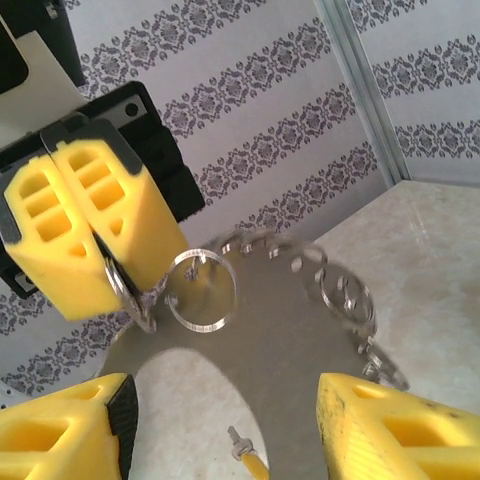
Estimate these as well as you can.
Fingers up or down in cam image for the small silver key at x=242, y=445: Down.
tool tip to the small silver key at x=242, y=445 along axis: 24.1 cm.
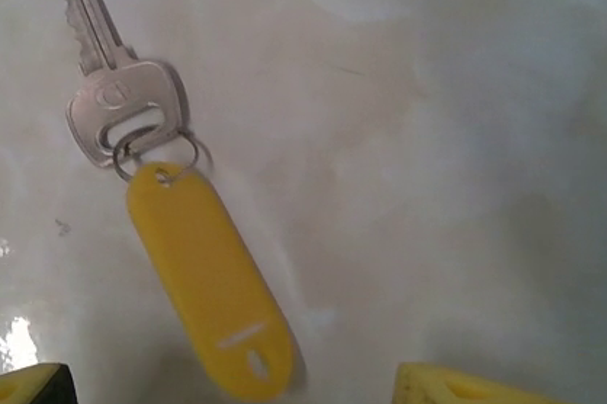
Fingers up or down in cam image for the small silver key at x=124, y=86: Up.
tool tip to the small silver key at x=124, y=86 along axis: 5.5 cm.
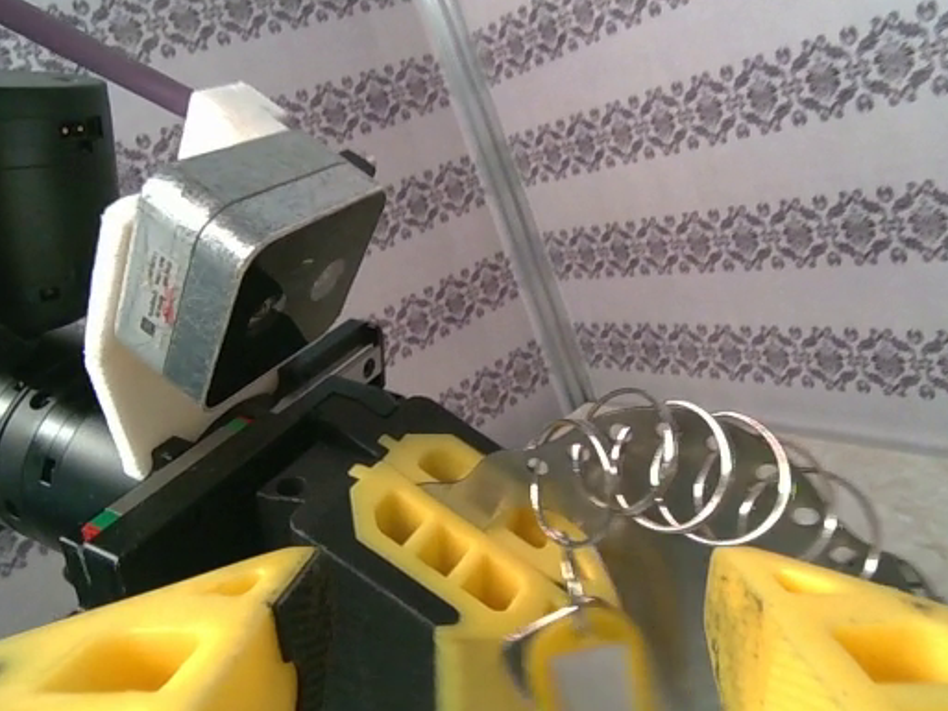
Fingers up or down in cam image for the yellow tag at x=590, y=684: Down.
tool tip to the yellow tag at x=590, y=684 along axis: 2.6 cm.
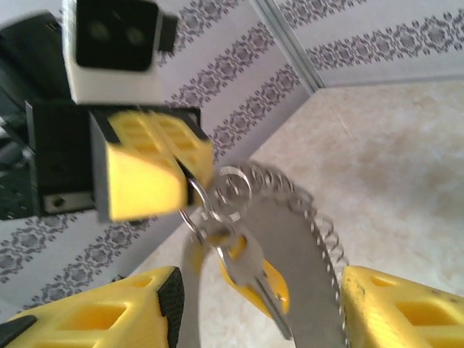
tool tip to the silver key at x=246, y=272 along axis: 3.7 cm.
